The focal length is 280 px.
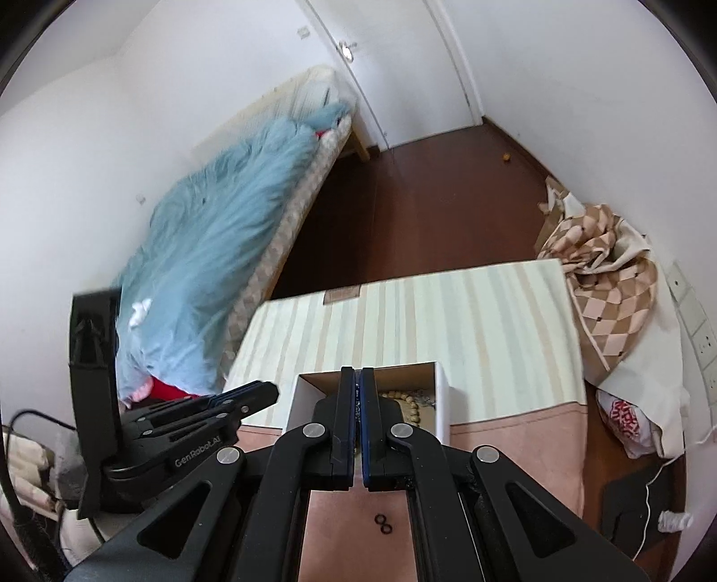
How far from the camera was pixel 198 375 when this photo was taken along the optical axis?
498 mm

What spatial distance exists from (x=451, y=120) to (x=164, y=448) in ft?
8.23

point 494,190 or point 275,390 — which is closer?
point 275,390

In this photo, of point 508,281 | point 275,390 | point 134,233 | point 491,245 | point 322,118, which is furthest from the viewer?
point 134,233

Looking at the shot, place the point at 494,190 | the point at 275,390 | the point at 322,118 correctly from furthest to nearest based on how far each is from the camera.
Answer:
the point at 322,118 > the point at 494,190 > the point at 275,390

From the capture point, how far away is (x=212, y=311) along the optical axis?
0.55 meters

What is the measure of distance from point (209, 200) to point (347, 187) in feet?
3.17

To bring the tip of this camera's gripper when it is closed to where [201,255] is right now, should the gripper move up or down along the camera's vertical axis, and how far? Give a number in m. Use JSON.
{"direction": "up", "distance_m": 0.160}

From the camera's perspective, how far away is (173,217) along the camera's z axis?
1.51 metres

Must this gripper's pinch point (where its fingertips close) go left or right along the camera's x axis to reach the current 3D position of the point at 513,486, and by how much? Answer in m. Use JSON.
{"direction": "right", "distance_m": 0.040}

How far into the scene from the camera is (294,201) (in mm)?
939

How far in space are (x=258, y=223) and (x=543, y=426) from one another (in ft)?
2.60

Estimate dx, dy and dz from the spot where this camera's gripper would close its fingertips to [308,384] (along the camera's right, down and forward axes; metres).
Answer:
(-0.063, 0.068, 0.220)

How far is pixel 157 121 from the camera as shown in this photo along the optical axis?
1.75m

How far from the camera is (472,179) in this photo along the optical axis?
52.48 inches

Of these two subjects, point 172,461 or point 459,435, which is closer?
point 172,461

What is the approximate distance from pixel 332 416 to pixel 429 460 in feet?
0.13

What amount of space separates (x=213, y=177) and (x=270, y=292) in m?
1.46

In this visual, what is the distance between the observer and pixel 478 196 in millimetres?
1229

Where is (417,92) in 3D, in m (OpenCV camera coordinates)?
(0.481, -1.677, 1.666)

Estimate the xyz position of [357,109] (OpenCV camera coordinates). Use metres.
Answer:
(0.008, -1.567, 1.813)

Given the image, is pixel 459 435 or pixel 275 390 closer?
pixel 275 390

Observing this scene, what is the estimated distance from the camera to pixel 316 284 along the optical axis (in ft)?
4.32

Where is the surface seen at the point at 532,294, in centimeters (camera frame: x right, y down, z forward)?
(24.9, -1.5, 33.5)

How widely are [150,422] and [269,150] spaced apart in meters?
1.39

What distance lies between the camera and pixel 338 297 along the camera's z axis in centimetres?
50.4

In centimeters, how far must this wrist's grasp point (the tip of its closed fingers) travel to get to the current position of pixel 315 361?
31.6
